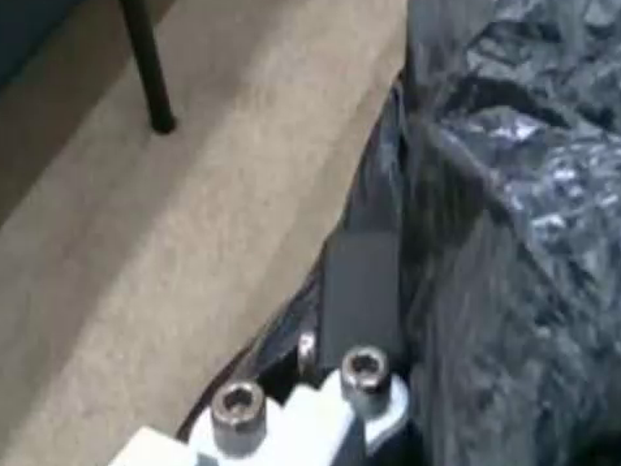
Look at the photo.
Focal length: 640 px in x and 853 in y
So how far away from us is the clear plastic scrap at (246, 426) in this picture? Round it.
clear plastic scrap not visible
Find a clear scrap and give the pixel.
not in frame
